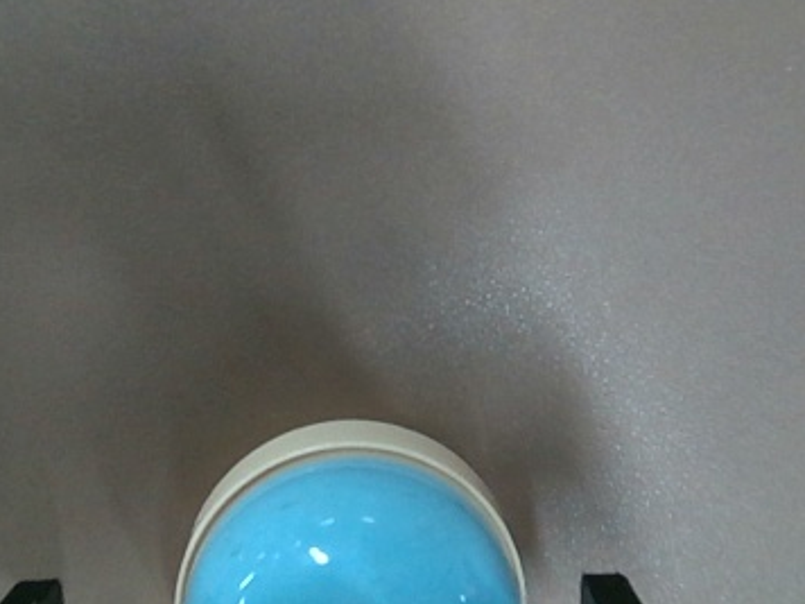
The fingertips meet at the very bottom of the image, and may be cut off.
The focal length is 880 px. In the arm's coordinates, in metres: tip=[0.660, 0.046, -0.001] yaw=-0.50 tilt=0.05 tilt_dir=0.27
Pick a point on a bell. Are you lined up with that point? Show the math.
Bell: at (329, 598)
Spot straight below the gripper: (323, 591)
Error right in the picture ~ 0.001 m
Error up in the picture ~ 0.014 m
Picture right, in the arm's axes = (cos(yaw), sin(yaw)) = (cos(-0.50), sin(-0.50)) = (0.878, -0.479)
Picture up, in the arm's axes = (-sin(yaw), cos(yaw)) = (0.479, 0.878)
Move = error right * picture right + error up * picture up = 0.001 * (0.878, -0.479) + 0.014 * (0.479, 0.878) = (0.008, 0.012) m
Target = tip + move = (0.660, 0.046) + (0.008, 0.012) = (0.668, 0.058) m
Length of the move = sqrt(0.008**2 + 0.012**2) = 0.014 m
Lined up (within 0.02 m)? 0.014 < 0.02, so yes
